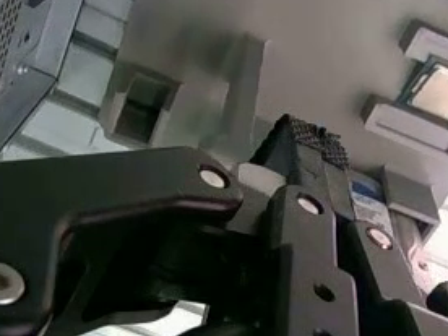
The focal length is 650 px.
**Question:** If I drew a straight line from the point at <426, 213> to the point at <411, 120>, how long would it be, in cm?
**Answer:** Somewhere around 5.4 centimeters.

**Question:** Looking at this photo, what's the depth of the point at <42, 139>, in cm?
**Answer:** Approximately 41.2 centimeters.

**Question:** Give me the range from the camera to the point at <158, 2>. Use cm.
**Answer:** It's roughly 35.5 centimeters from the lens.

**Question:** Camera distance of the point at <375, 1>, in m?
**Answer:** It's 0.341 meters away.

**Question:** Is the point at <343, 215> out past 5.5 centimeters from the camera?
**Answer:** Yes

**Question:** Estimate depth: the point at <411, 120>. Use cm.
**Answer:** Somewhere near 36.4 centimeters.

